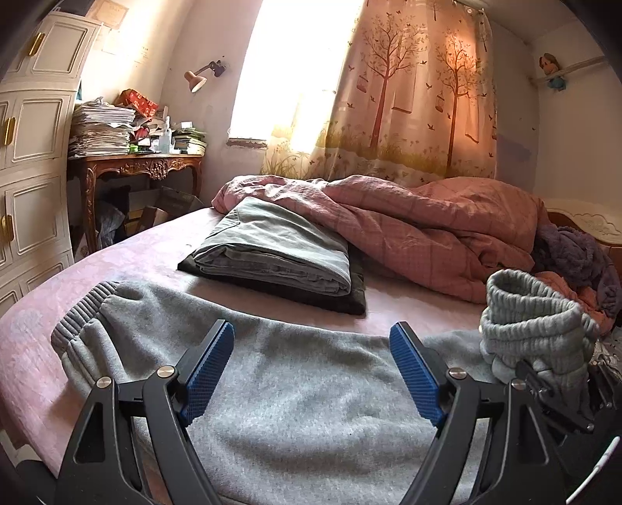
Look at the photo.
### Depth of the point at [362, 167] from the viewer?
1.321m

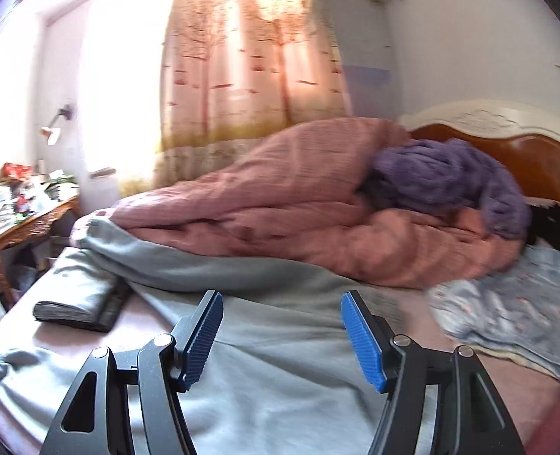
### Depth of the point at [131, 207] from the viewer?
0.520m

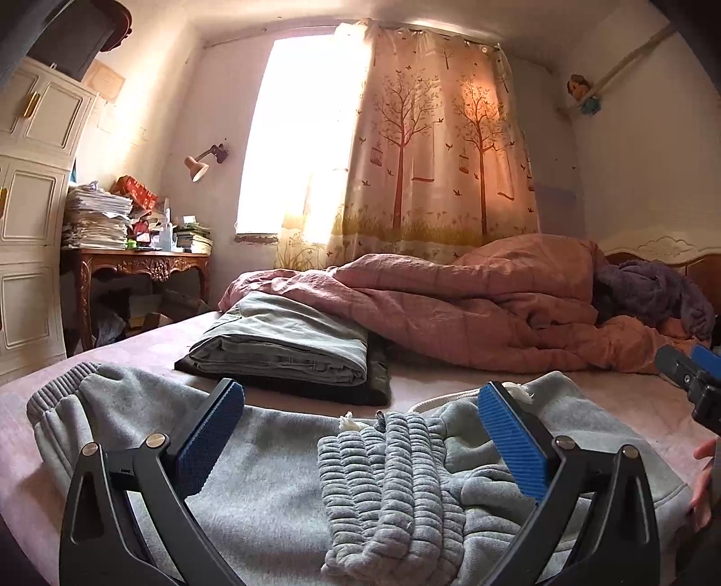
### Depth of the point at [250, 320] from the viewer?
0.454m

